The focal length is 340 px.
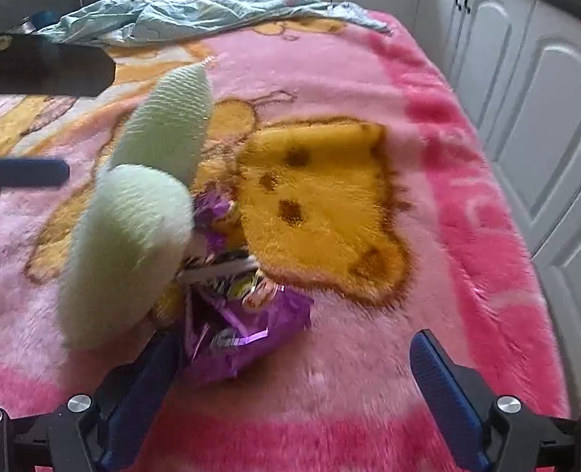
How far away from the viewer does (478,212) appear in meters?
0.177

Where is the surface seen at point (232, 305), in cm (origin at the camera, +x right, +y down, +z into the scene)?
(-2.1, 2.5, 12.1)

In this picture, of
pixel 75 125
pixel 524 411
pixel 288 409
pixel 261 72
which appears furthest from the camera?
pixel 261 72

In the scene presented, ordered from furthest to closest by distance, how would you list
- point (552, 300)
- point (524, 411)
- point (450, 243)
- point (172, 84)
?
point (552, 300) → point (450, 243) → point (172, 84) → point (524, 411)

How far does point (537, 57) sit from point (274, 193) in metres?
0.884

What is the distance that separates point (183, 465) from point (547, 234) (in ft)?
2.892

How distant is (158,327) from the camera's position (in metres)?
0.130

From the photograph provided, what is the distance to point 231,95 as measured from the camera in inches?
10.11

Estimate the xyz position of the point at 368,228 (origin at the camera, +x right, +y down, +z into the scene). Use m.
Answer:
(0.039, -0.004, 0.169)

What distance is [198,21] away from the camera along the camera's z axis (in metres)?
0.402

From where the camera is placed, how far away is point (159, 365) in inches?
3.72

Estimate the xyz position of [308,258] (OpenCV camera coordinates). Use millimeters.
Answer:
(8, 10, 156)

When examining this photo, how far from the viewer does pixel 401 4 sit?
4.129ft

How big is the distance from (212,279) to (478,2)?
49.08 inches

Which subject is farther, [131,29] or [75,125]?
[131,29]

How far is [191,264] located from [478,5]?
1248 millimetres

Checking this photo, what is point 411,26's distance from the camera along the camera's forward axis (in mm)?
1338

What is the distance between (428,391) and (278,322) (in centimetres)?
5.9

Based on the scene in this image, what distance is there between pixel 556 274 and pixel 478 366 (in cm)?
74.9

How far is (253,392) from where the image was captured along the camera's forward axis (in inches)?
4.51

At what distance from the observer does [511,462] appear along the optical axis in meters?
0.048

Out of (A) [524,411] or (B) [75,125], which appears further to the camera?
(B) [75,125]

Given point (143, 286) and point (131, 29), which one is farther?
point (131, 29)
